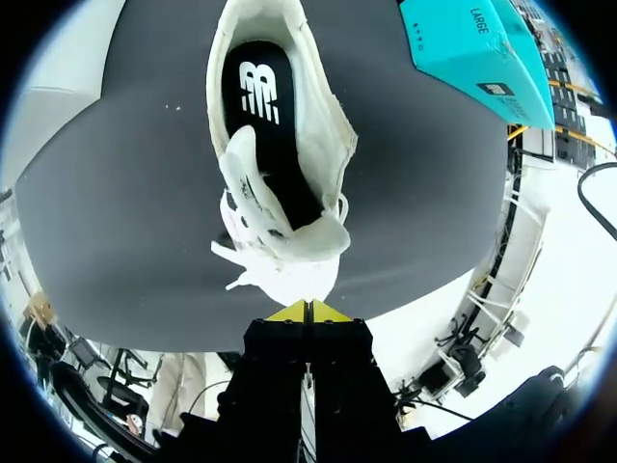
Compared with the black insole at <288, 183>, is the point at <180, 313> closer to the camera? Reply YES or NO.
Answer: NO
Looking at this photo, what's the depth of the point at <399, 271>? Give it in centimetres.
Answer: Around 31.0 cm.
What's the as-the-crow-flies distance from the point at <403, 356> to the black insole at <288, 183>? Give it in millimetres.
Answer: It comes to 2887 mm.
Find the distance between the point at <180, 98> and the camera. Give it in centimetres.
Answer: Roughly 14.5 cm.
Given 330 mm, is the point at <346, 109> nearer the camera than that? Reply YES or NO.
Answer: YES
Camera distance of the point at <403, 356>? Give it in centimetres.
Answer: It's about 210.5 cm away.
